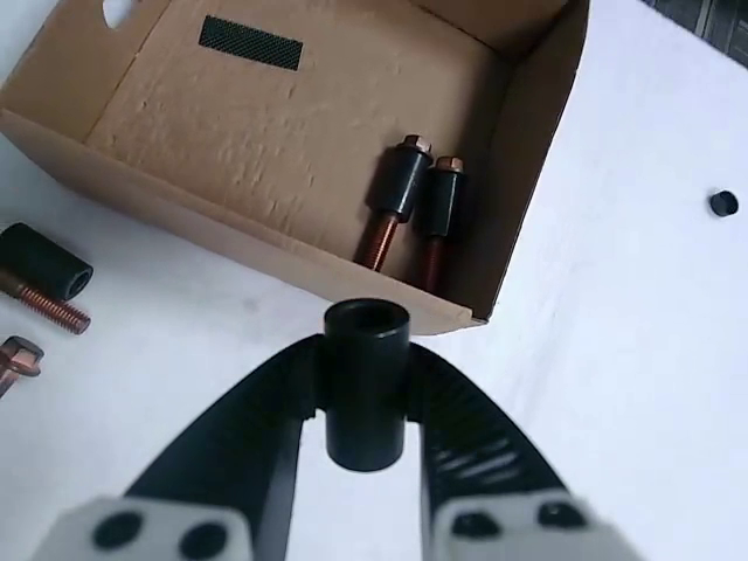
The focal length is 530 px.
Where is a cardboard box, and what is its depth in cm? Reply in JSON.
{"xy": [235, 152], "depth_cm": 25.8}
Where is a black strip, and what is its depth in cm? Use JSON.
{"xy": [229, 37], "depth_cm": 26.8}
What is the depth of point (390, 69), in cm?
28.8
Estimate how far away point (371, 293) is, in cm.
21.4
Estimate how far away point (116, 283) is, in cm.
23.6
